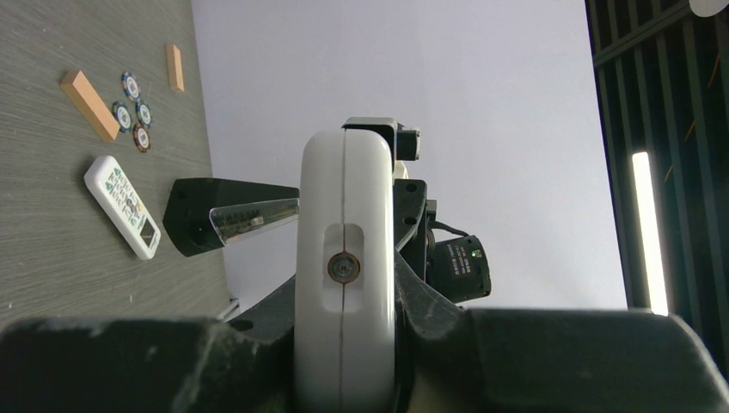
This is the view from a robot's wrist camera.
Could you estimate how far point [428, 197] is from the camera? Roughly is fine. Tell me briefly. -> Maybe 0.87 metres.
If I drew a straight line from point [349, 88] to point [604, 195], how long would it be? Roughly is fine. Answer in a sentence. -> I'd say 0.67 metres.
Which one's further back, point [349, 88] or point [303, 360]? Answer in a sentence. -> It's point [349, 88].
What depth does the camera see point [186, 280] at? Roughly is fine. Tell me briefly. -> Maybe 0.60 metres.
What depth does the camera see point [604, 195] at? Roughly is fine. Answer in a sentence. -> That's 0.89 metres.
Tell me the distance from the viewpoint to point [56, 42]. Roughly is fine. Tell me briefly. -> 0.37 metres.
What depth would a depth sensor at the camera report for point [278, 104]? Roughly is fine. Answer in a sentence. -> That's 0.84 metres.
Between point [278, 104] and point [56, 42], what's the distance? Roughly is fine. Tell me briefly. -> ~0.49 metres
